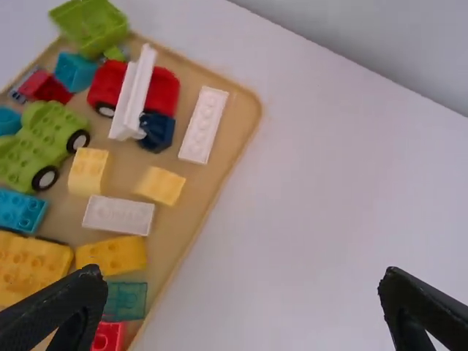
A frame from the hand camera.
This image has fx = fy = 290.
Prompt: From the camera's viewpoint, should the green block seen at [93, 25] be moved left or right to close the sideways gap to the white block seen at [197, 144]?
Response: right

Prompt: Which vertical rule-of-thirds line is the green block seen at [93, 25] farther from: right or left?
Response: right

